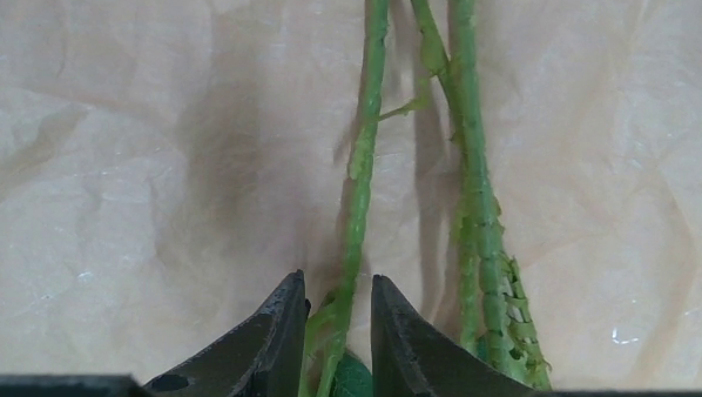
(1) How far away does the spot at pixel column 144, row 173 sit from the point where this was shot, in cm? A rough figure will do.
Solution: From the viewpoint of this photo, the spot at pixel column 144, row 173 is 13 cm away.
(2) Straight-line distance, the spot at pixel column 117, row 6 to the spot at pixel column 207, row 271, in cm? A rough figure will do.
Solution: The real-world distance between the spot at pixel column 117, row 6 and the spot at pixel column 207, row 271 is approximately 7 cm.
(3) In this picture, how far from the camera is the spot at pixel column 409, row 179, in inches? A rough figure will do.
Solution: The distance between the lens and the spot at pixel column 409, row 179 is 6 in.
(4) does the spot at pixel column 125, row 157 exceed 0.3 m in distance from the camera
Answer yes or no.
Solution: no
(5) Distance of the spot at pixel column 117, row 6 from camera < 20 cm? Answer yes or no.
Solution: yes
